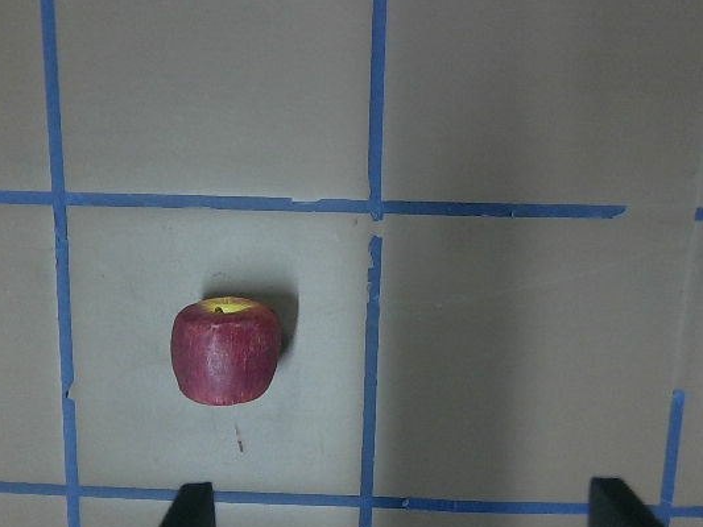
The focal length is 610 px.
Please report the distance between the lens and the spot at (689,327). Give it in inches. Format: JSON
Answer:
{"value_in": 18.4}
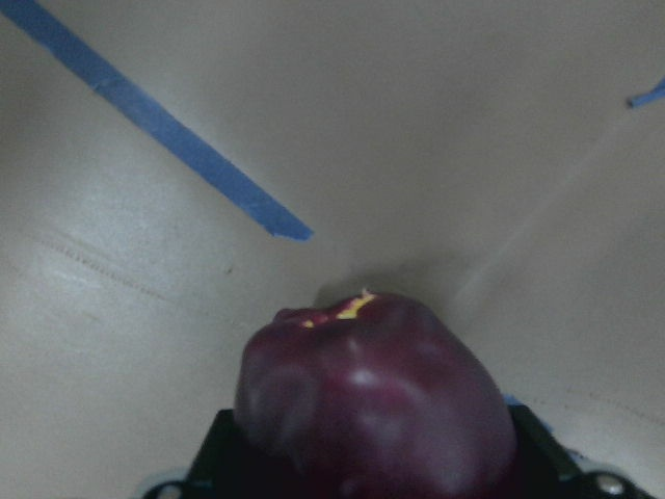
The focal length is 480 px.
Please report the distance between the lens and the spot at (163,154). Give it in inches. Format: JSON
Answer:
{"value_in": 6.3}
